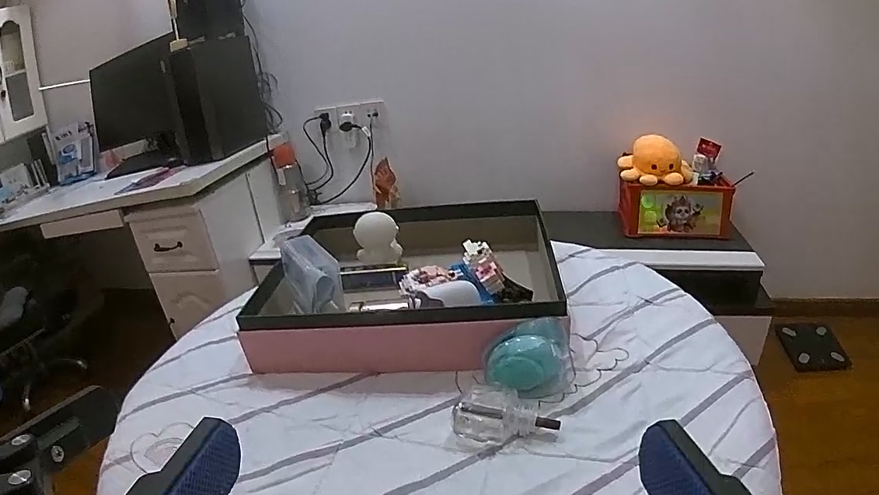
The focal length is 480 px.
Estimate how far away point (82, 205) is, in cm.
121.4
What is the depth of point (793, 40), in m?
1.036
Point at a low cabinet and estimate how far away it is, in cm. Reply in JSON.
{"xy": [679, 254], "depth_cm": 115.8}
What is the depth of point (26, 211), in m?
1.412
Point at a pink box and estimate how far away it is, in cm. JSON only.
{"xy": [368, 347], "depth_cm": 38.6}
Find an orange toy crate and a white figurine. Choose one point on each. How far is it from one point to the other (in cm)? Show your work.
Orange toy crate: at (675, 211), depth ~ 120.6 cm
White figurine: at (376, 234), depth ~ 51.8 cm
Gap in the image plane ~ 74.8 cm
Depth gap = 120.6 - 51.8 = 68.8 cm
Distance = sqrt(gap in the image plane**2 + depth gap**2) = sqrt(74.8**2 + 68.8**2) = 101.6 cm
